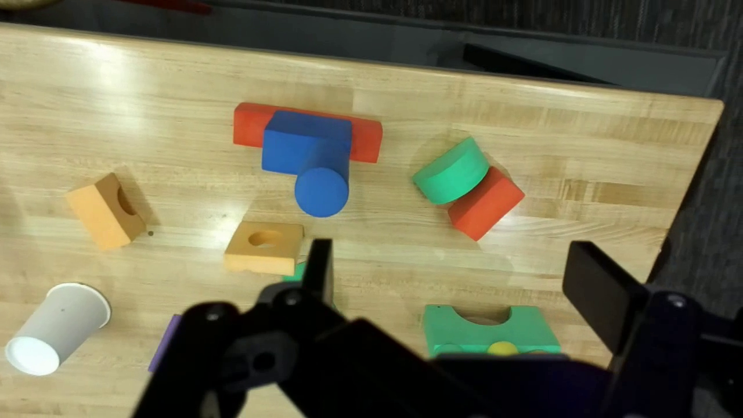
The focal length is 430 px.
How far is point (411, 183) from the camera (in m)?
0.50
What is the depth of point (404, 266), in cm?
54.3
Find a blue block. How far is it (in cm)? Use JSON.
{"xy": [295, 131], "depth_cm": 36.0}
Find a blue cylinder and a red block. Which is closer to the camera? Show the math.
Blue cylinder: at (321, 186), depth ≈ 29.2 cm
Red block: at (478, 209), depth ≈ 46.9 cm
Comparison: 29.2 < 46.9
Answer: blue cylinder
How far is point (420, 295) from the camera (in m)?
0.56
